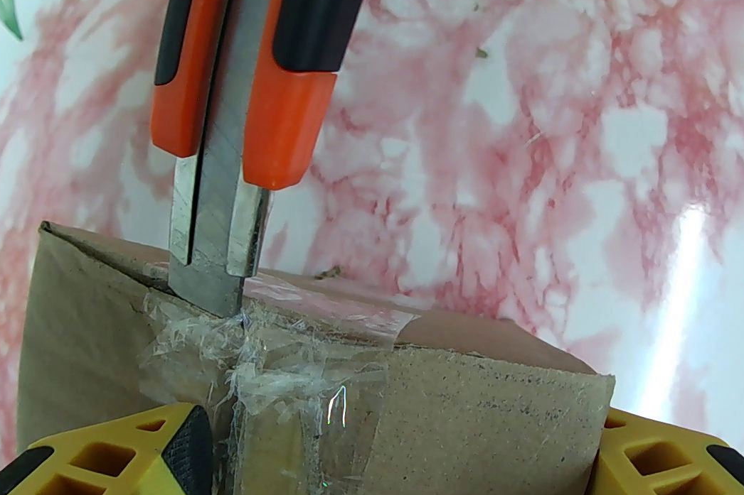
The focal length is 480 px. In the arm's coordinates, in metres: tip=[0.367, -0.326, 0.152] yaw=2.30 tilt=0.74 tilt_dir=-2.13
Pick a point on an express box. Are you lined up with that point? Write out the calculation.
Express box: pixel (471, 412)
Where the gripper would land if it went straight down: (351, 418)
Gap right in the picture ≈ 0.025 m
Gap up in the picture ≈ 0.006 m
Picture right, in the arm's axes = (cos(yaw), sin(yaw)) = (cos(2.30), sin(2.30)) = (-0.666, 0.746)
Picture up, in the arm's axes = (-sin(yaw), cos(yaw)) = (-0.746, -0.666)
Move = gap right × picture right + gap up × picture up = 0.025 × (-0.666, 0.746) + 0.006 × (-0.746, -0.666) = (-0.021, 0.015) m
New position = tip + move = (0.367, -0.326) + (-0.021, 0.015) = (0.346, -0.311) m
Length of the move = √((-0.021)² + 0.015²) = 0.026 m
Lined up (within 0.02 m)? 0.026 ≥ 0.02, so no
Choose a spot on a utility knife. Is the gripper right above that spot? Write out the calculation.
Utility knife: pixel (266, 44)
Where the gripper would land if it went straight down: (351, 418)
Gap right in the picture ≈ -0.003 m
Gap up in the picture ≈ 0.060 m
Picture right, in the arm's axes = (cos(yaw), sin(yaw)) = (cos(2.30), sin(2.30)) = (-0.666, 0.746)
Picture up, in the arm's axes = (-sin(yaw), cos(yaw)) = (-0.746, -0.666)
Move = gap right × picture right + gap up × picture up = -0.003 × (-0.666, 0.746) + 0.060 × (-0.746, -0.666) = (-0.043, -0.042) m
New position = tip + move = (0.367, -0.326) + (-0.043, -0.042) = (0.324, -0.368) m
Length of the move = √((-0.043)² + (-0.042)²) = 0.060 m
Lined up (within 0.02 m)? 0.060 ≥ 0.02, so no
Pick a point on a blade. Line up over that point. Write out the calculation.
Blade: pixel (213, 229)
Where the gripper would land if it went straight down: (351, 418)
Gap right in the picture ≈ -0.022 m
Gap up in the picture ≈ 0.037 m
Picture right, in the arm's axes = (cos(yaw), sin(yaw)) = (cos(2.30), sin(2.30)) = (-0.666, 0.746)
Picture up, in the arm's axes = (-sin(yaw), cos(yaw)) = (-0.746, -0.666)
Move = gap right × picture right + gap up × picture up = -0.022 × (-0.666, 0.746) + 0.037 × (-0.746, -0.666) = (-0.013, -0.041) m
New position = tip + move = (0.367, -0.326) + (-0.013, -0.041) = (0.354, -0.367) m
Length of the move = √((-0.013)² + (-0.041)²) = 0.043 m
Lined up before moving (within 0.02 m)? 0.043 ≥ 0.02, so no
